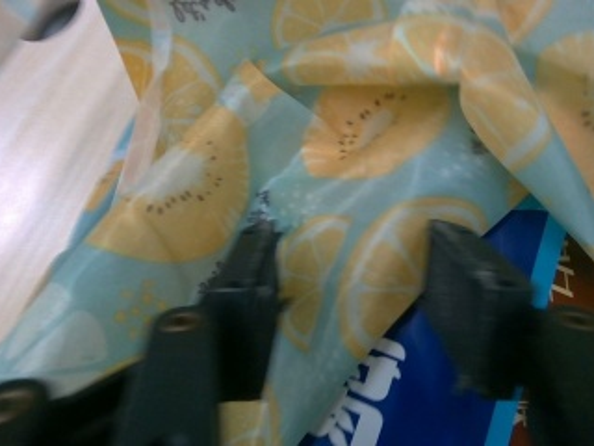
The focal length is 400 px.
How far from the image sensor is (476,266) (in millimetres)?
73

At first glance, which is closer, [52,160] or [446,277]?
[446,277]

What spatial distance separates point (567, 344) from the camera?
0.058 m

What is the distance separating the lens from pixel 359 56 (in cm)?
9.8

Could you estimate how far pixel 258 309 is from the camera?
7.4 centimetres

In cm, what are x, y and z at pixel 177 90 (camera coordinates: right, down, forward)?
(-3.1, -3.5, 10.8)

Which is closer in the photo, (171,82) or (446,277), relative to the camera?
(446,277)

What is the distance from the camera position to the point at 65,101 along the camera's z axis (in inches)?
9.47

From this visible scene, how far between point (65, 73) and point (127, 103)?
0.053m

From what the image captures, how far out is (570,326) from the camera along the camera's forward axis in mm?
63

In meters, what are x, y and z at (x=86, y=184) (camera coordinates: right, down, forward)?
(-0.111, -0.020, 0.218)

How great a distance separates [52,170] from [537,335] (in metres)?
0.242

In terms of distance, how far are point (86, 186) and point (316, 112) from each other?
0.528ft

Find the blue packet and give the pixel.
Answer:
[411,391]

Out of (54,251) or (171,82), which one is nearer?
(171,82)

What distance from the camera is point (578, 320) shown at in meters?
0.064

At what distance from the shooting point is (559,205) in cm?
8.2

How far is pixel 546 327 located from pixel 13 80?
30.5 centimetres
